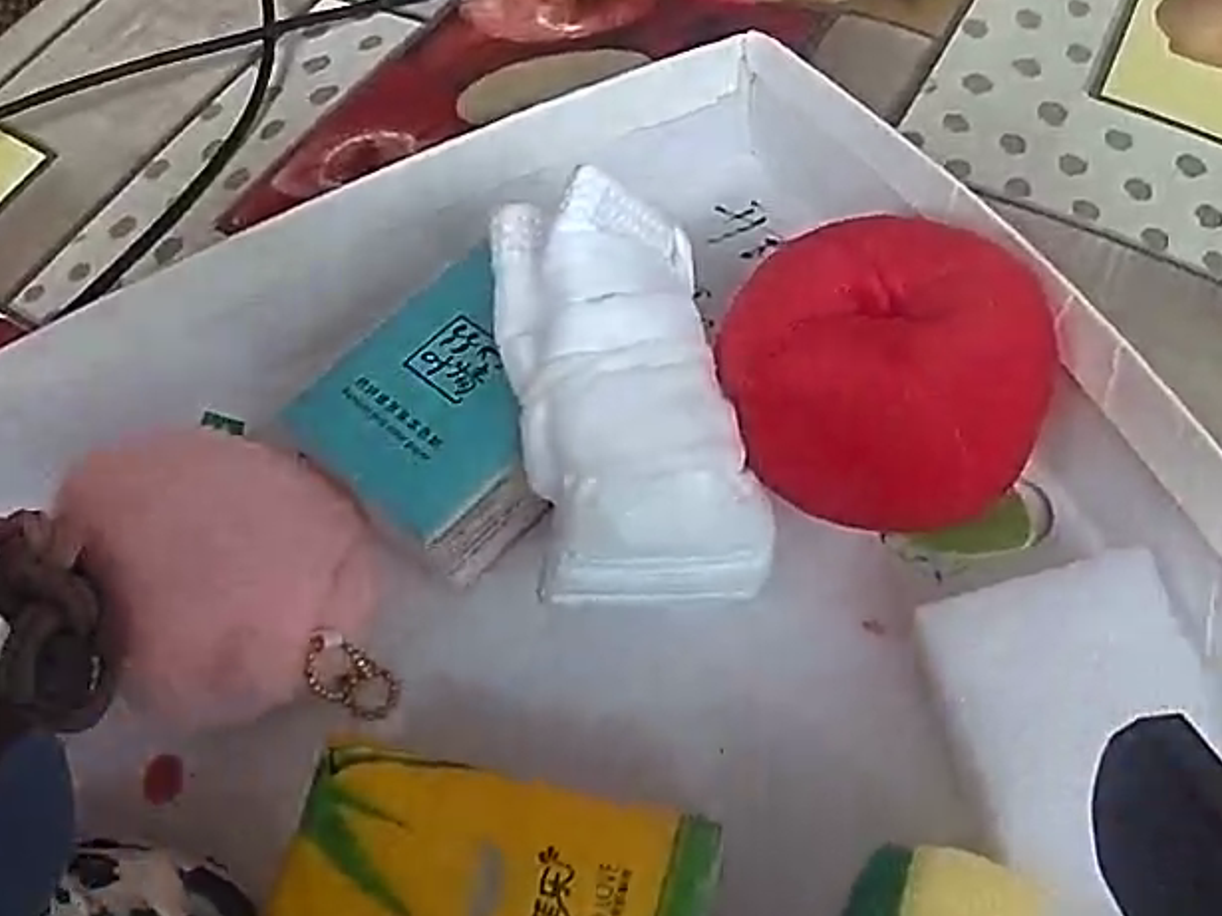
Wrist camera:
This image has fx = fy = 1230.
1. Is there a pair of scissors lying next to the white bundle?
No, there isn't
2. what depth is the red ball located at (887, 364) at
226 millimeters.
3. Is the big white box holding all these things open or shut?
The white box is open at the top.
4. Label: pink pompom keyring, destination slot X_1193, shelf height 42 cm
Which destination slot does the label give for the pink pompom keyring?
X_1193
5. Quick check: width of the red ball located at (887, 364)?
68 millimeters.
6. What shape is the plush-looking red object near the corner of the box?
Round, like a ball
